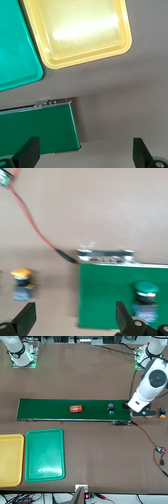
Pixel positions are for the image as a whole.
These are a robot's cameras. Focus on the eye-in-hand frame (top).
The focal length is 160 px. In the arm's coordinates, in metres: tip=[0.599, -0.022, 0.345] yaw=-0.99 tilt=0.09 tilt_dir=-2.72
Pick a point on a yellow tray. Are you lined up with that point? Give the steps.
Yellow tray: pixel (77, 21)
Going straight down, the gripper lands at: (95, 79)
Offset right in the picture: about -0.052 m
Offset up in the picture: about 0.174 m
Picture right, in the arm's axes = (cos(yaw), sin(yaw)) = (cos(-0.99), sin(-0.99)) = (0.549, -0.836)
Picture up, in the arm's axes = (-sin(yaw), cos(yaw)) = (0.836, 0.549)
Move = offset right * picture right + offset up * picture up = -0.052 * (0.549, -0.836) + 0.174 * (0.836, 0.549) = (0.117, 0.139) m
New position = tip + move = (0.599, -0.022) + (0.117, 0.139) = (0.716, 0.117) m
Length of the move = sqrt(0.117^2 + 0.139^2) = 0.182 m
Lined up (within 0.02 m)? 0.182 >= 0.02, so no
